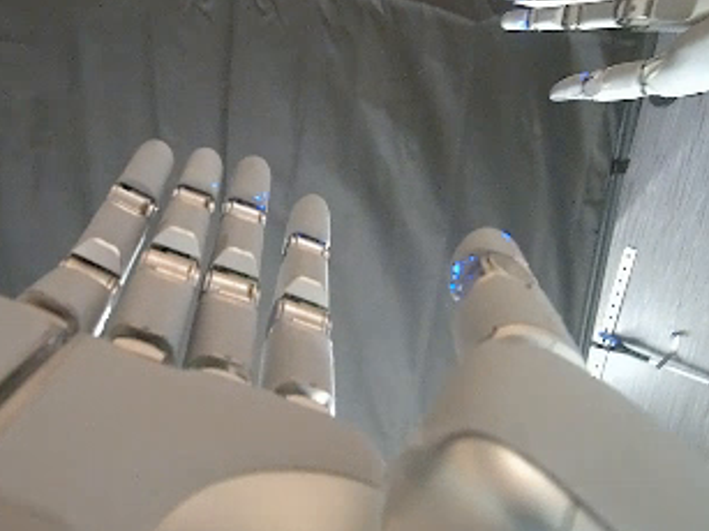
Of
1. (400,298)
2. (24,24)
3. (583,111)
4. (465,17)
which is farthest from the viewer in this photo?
(583,111)

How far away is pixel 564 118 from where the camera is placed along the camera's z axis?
0.970m

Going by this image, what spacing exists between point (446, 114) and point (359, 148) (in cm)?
15.9

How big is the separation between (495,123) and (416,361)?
0.397 metres

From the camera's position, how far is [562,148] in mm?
988

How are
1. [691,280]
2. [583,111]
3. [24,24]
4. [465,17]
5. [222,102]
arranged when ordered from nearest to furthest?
[24,24]
[222,102]
[465,17]
[583,111]
[691,280]

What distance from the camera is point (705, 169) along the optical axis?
6.235 ft

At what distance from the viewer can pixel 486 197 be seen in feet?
3.050

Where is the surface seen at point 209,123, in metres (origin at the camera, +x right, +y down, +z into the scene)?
(-0.192, -0.173, 0.646)

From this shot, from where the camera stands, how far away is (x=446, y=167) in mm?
867

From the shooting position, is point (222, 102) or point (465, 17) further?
point (465, 17)

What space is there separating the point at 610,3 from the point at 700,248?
5.770 ft

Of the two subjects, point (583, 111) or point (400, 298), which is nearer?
point (400, 298)

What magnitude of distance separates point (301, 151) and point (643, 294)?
1.764 m

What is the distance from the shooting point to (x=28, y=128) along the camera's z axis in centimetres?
53.7

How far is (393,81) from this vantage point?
77.1 centimetres

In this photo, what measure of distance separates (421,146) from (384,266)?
0.184m

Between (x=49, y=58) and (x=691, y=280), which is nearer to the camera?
(x=49, y=58)

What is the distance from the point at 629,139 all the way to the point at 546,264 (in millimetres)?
267

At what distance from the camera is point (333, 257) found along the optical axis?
0.805 meters

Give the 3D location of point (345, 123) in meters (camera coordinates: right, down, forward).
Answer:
(-0.018, -0.191, 0.749)

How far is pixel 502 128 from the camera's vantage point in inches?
35.49

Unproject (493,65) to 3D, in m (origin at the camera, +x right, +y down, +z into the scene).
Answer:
(0.209, -0.291, 0.856)
